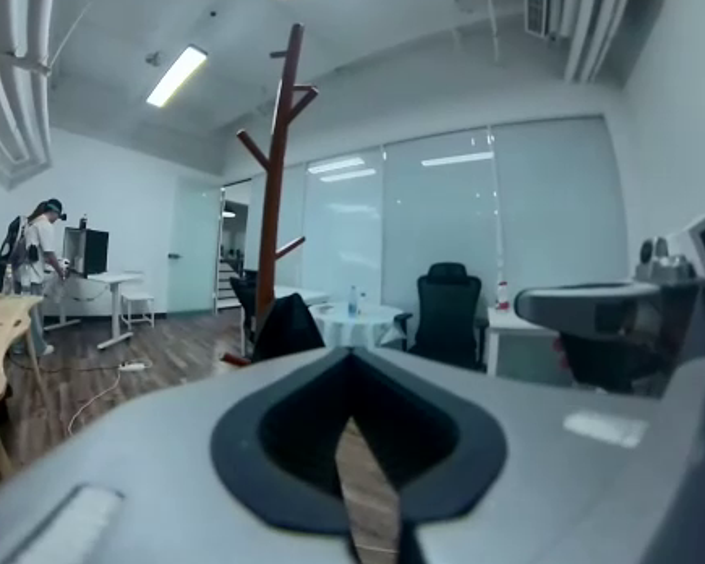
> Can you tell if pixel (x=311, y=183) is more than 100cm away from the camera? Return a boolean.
true
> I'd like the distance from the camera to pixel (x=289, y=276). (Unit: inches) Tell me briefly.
From the viewpoint of this photo, pixel (x=289, y=276) is 125.3in away.
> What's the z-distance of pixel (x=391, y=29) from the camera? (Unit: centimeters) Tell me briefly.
Pixel (x=391, y=29) has a depth from the camera of 169.0cm.
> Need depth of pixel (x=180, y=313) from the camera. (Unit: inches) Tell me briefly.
Pixel (x=180, y=313) appears at a camera distance of 148.5in.
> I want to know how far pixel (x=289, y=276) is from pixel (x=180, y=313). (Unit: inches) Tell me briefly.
Going straight from pixel (x=289, y=276) to pixel (x=180, y=313) covers 90.8in.
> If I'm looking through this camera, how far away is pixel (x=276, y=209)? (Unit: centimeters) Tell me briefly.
The camera is separated from pixel (x=276, y=209) by 45.0cm.
